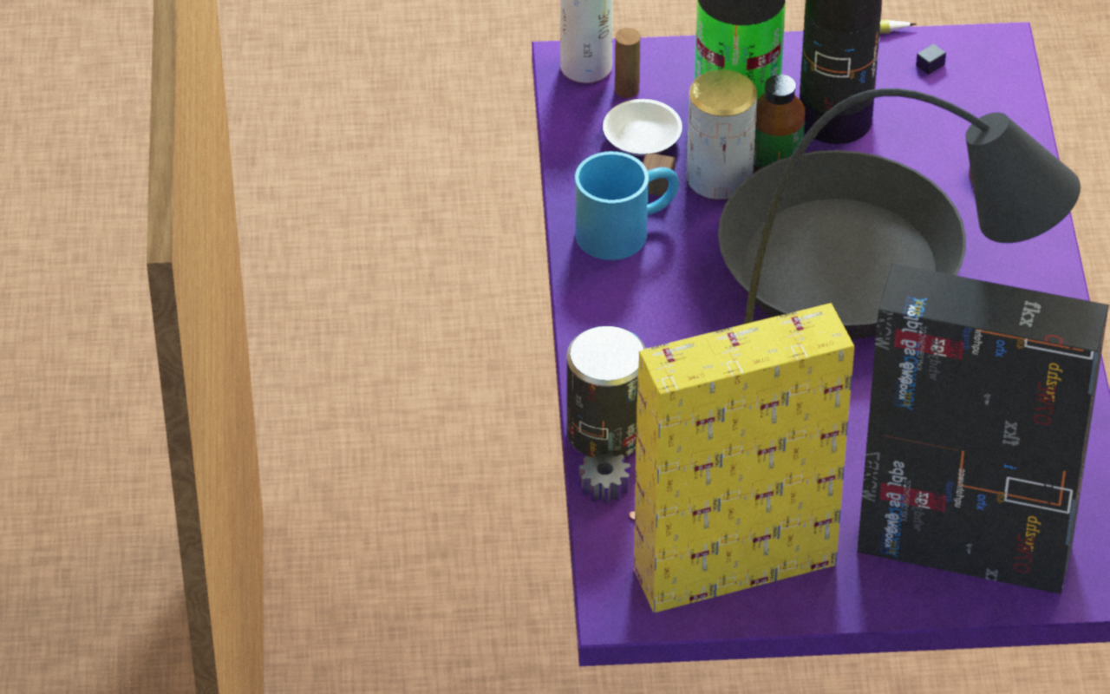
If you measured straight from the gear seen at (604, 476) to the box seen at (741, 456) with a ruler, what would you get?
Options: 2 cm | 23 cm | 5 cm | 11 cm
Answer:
23 cm
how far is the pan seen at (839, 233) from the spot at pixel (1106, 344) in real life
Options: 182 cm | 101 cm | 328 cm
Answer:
101 cm
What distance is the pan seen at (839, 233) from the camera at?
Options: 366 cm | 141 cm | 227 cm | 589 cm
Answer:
366 cm
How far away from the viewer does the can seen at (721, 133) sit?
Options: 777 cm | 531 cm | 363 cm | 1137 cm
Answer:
363 cm
